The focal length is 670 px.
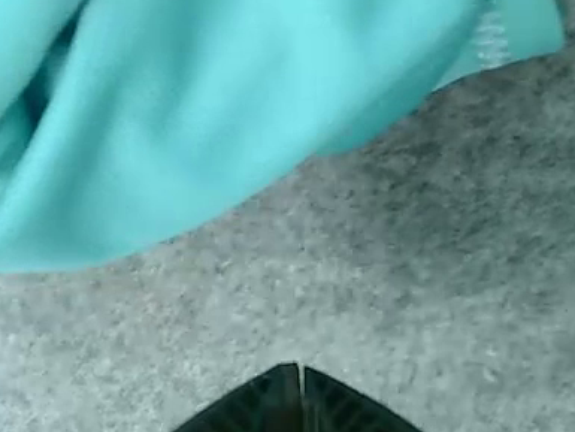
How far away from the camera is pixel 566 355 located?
157mm

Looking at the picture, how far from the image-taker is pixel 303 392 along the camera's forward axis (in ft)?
0.408

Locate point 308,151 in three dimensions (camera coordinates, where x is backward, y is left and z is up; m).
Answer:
(-0.132, -0.004, 0.012)

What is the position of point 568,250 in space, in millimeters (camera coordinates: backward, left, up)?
(-153, -65, -8)

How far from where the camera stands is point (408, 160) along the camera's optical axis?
0.155m

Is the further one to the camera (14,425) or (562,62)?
(14,425)

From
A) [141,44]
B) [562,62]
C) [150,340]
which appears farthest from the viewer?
[150,340]

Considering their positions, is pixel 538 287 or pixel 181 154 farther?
pixel 538 287

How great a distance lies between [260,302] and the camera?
0.166 meters

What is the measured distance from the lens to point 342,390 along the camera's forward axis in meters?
0.122

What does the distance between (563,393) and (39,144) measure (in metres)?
0.129

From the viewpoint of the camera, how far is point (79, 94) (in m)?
0.117

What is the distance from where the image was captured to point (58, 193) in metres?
0.123

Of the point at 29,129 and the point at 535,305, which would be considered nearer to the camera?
the point at 29,129

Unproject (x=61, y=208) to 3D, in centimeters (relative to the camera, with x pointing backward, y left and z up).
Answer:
(-12.6, 4.0, 0.1)

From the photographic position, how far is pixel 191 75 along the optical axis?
0.123m

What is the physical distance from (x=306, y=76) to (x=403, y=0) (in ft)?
0.072

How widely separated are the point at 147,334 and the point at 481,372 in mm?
84

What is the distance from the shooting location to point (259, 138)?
12.9cm

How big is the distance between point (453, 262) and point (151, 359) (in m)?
0.080

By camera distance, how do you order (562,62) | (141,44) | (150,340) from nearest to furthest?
(141,44) → (562,62) → (150,340)

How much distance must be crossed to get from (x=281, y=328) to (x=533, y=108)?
0.078 metres
